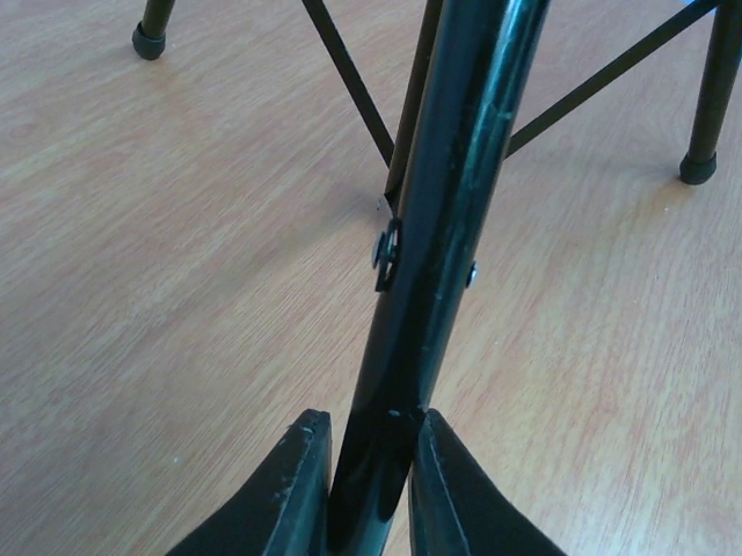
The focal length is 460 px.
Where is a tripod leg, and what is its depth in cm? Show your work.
Pixel: (147, 37)
Opposite edges: (138, 25), (165, 31)
Apparent size = √((165 - 138)² + (31 - 25)²) = 28 px
True size ≈ 1.7 cm
Depth = focal length · true size / apparent size = 460 · 1.7 / 28 = 27.9 cm
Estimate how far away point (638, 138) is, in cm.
31.2
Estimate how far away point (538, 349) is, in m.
0.214
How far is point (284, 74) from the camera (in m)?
0.303
